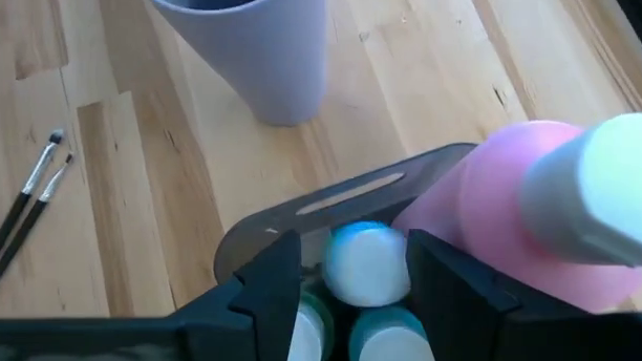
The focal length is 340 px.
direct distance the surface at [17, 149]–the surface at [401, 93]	28.8 cm
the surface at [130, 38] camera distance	26.9 cm
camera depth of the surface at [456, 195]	9.0 cm
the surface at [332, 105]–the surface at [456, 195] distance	16.5 cm
